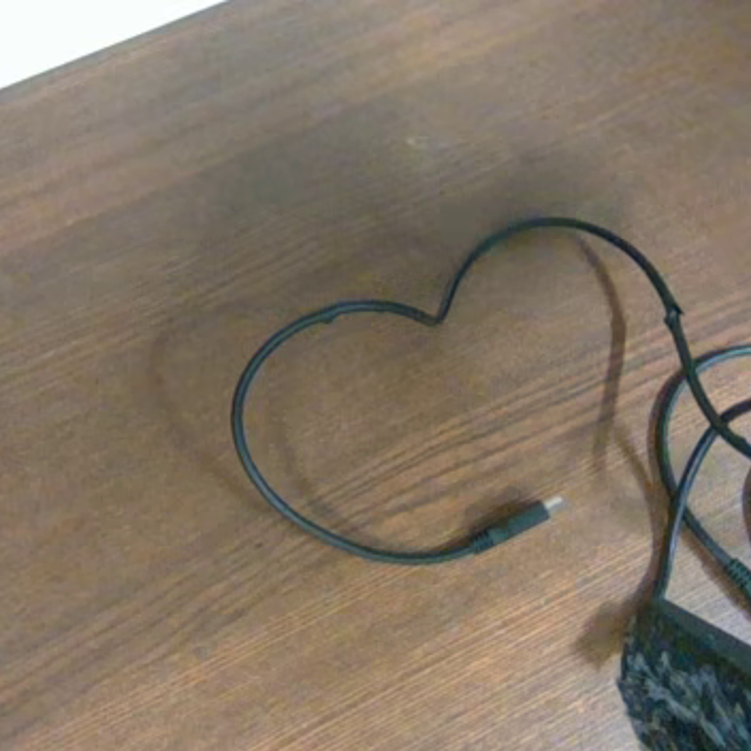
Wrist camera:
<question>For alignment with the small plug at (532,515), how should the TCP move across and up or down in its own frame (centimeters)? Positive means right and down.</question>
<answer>11.9, 14.7</answer>
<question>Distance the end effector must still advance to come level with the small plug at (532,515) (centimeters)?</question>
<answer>22.3</answer>
